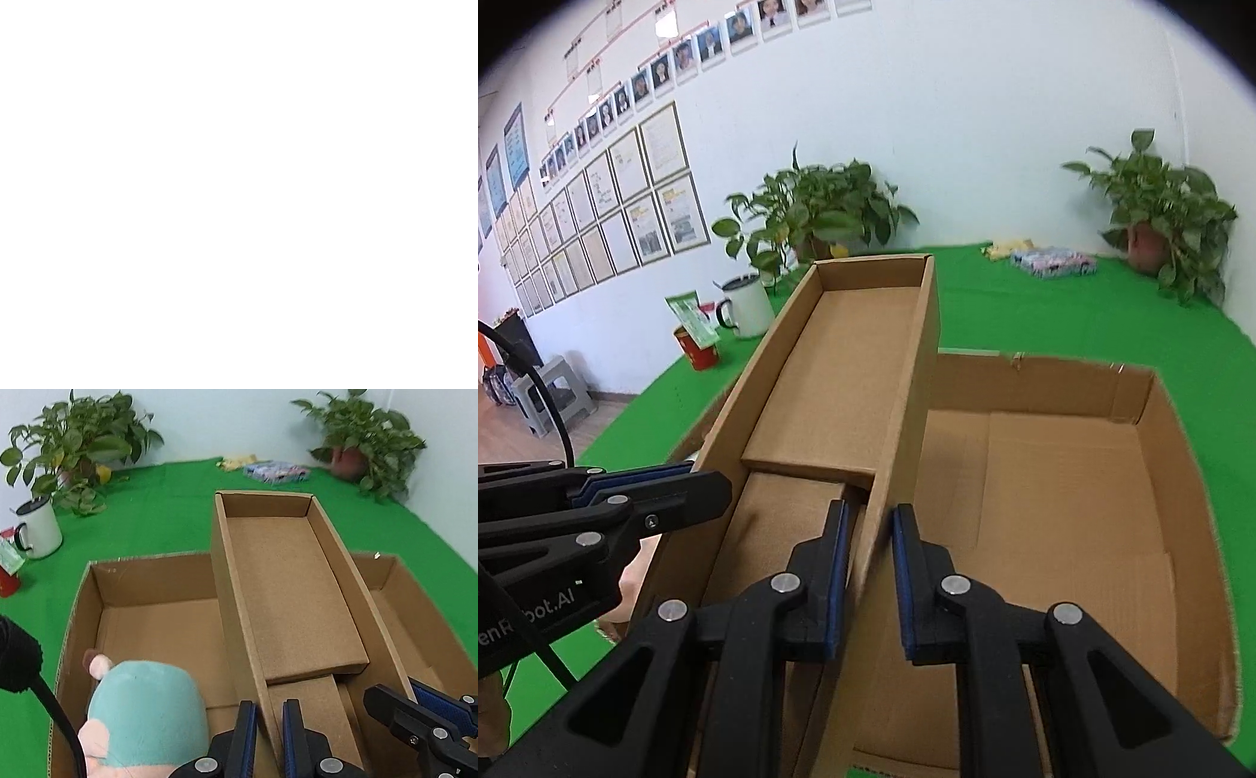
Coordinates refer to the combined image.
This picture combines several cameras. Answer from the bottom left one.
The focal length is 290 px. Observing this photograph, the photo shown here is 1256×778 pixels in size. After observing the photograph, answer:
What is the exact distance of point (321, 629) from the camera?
18.1cm

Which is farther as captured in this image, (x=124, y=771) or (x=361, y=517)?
(x=361, y=517)

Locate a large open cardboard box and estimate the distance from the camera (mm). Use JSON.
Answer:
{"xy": [150, 579], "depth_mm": 382}

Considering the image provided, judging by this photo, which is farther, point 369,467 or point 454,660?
point 369,467

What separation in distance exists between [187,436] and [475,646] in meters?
1.026

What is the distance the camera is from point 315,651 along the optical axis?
0.561 ft

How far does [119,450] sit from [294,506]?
60.6cm

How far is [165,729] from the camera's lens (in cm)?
19.5

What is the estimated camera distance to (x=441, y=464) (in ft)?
2.205

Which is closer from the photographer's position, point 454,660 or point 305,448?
point 454,660

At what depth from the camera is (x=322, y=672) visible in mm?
166

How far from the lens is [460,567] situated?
61.3 centimetres

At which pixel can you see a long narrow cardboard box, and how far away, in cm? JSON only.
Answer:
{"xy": [290, 589], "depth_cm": 20.2}

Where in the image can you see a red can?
(1, 577)

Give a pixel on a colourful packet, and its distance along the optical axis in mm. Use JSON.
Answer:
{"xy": [276, 472], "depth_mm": 869}

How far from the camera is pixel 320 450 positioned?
98.2cm

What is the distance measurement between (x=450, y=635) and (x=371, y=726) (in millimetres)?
250

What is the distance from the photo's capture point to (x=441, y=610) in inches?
18.28

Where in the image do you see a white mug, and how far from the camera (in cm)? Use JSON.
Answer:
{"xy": [38, 527], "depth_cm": 49.5}

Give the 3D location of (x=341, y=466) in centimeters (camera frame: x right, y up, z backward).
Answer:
(34.0, 42.2, -91.1)

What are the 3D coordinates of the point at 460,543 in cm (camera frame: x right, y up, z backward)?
(61.2, 14.3, -63.7)

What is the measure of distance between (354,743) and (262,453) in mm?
1037
